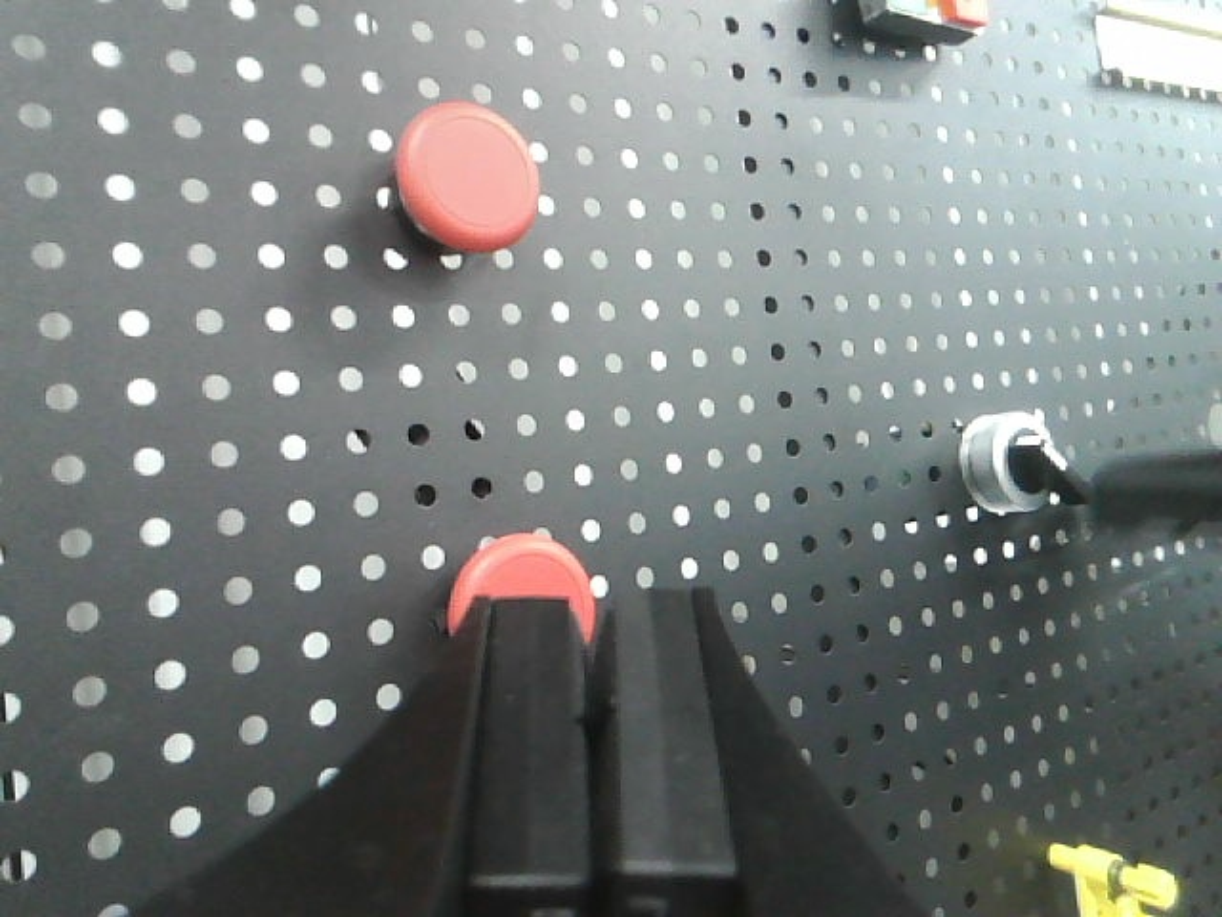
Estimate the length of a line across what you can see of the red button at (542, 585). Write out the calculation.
Physical span ≈ 3.5 cm
Edge pixels: (454, 581), (590, 588)
Span in the image = sqrt((590 - 454)^2 + (588 - 581)^2) = 136 px
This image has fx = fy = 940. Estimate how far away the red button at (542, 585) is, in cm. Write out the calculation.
Distance = focal length * physical span / span in the image = 940 * 3.5 / 136 = 24.2 cm
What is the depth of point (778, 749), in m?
0.082
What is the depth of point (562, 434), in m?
0.263
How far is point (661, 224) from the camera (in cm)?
28.9
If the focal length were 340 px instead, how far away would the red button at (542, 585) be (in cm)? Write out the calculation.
Distance = focal length * physical span / span in the image = 340 * 3.5 / 136 = 8.8 cm
